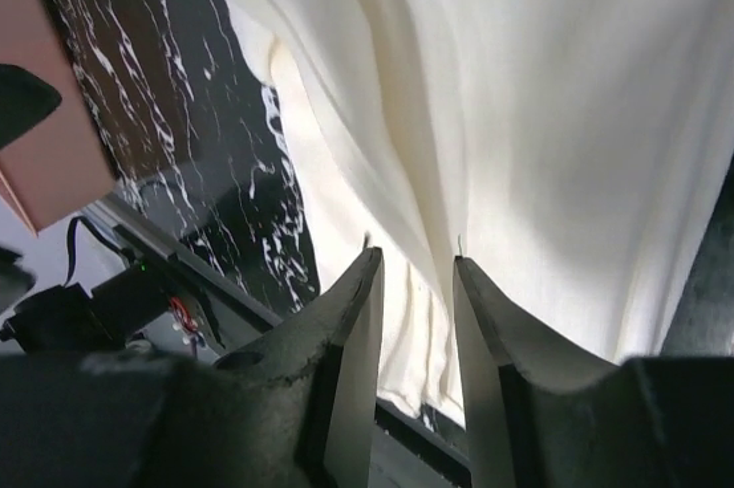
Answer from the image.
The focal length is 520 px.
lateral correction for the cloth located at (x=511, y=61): right
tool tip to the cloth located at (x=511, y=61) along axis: 4 cm
